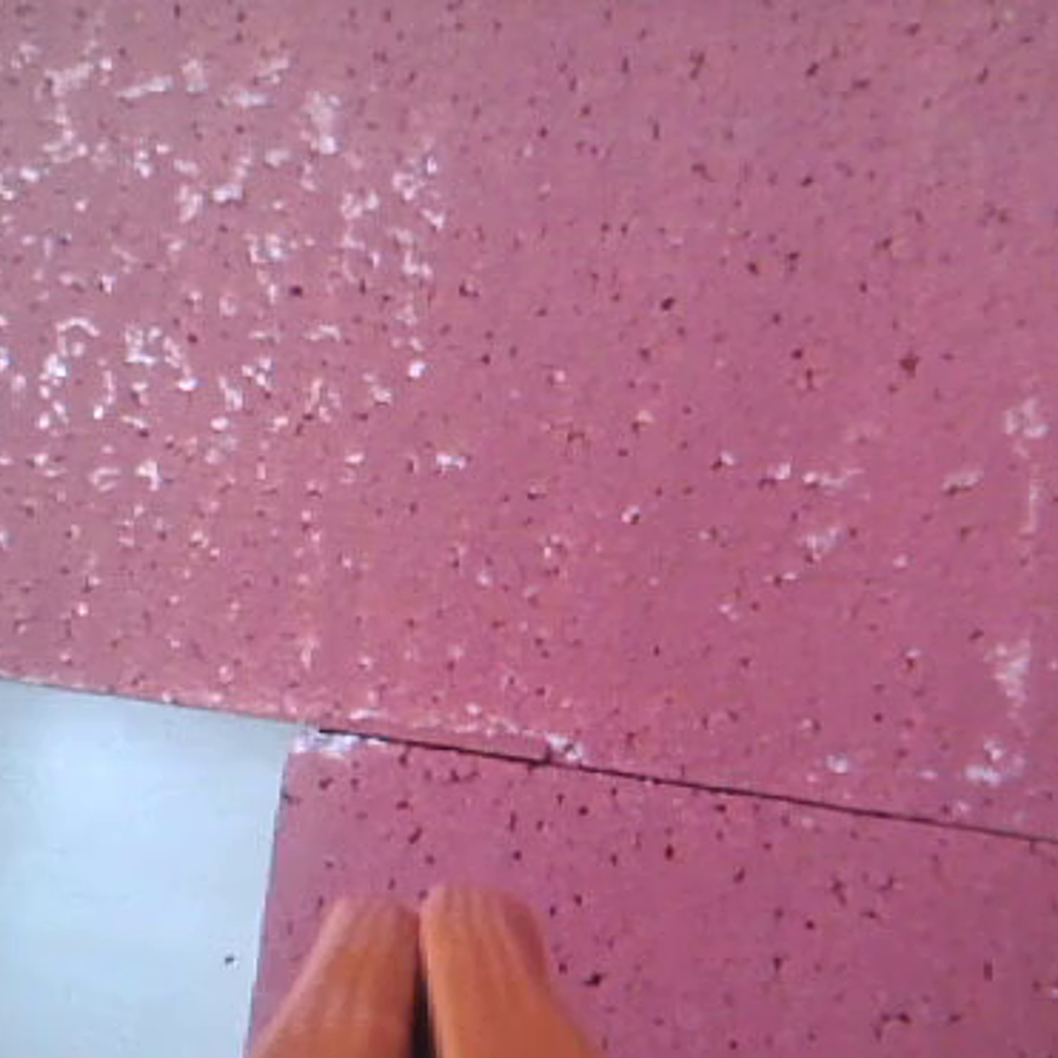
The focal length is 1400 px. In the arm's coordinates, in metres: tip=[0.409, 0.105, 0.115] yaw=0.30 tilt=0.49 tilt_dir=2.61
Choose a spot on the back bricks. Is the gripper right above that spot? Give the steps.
Back bricks: at (383, 375)
Going straight down, the gripper lands at: (610, 855)
Offset right in the image ~ -0.037 m
Offset up in the image ~ 0.070 m
Image right, in the arm's axes = (cos(yaw), sin(yaw)) = (cos(0.30), sin(0.30)) = (0.955, 0.296)
Image up, in the arm's axes = (-sin(yaw), cos(yaw)) = (-0.296, 0.955)
Move = offset right * image right + offset up * image up = -0.037 * (0.955, 0.296) + 0.070 * (-0.296, 0.955) = (-0.056, 0.056) m
Goal = tip + move = (0.409, 0.105) + (-0.056, 0.056) = (0.353, 0.161) m
Length of the move = sqrt((-0.056)**2 + 0.056**2) = 0.079 m
Lined up (within 0.02 m)? 0.079 >= 0.02, so no
